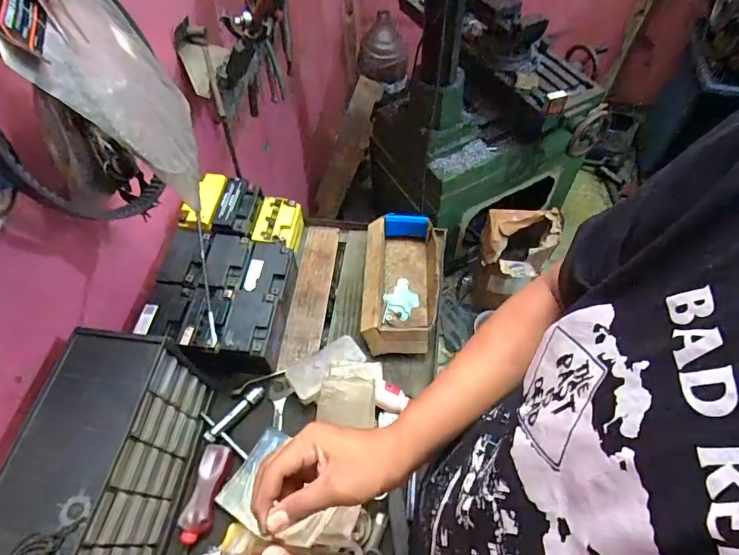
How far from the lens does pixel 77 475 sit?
1.702 feet

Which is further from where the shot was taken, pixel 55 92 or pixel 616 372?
pixel 55 92

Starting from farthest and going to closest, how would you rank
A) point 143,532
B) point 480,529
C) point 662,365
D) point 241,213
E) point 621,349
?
1. point 241,213
2. point 143,532
3. point 480,529
4. point 621,349
5. point 662,365

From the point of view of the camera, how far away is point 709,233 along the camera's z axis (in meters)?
0.224

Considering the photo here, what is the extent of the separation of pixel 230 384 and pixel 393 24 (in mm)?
1628

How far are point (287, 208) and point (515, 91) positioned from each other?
2.616 ft

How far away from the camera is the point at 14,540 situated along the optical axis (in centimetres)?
48.1

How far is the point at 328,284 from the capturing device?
34.21 inches

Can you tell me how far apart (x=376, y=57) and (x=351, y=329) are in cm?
158.9

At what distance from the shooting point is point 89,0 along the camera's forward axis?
0.486 metres

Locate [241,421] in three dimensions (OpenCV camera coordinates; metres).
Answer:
(-0.202, 0.230, 0.724)

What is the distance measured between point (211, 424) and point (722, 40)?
1799mm

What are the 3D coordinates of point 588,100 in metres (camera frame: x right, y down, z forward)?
(0.619, -0.498, 1.195)

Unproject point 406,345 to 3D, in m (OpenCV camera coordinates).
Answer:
(0.067, 0.119, 0.769)

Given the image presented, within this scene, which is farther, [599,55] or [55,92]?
[599,55]

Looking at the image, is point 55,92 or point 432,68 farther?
point 432,68

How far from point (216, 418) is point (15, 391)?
0.257m

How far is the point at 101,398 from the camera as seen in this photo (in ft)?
1.851

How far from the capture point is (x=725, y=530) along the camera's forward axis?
165 millimetres

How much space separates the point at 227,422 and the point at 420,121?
38.46 inches

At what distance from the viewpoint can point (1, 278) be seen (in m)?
0.543

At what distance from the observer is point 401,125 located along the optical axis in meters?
1.360

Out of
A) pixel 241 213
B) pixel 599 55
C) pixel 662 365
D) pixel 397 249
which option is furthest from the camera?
pixel 599 55
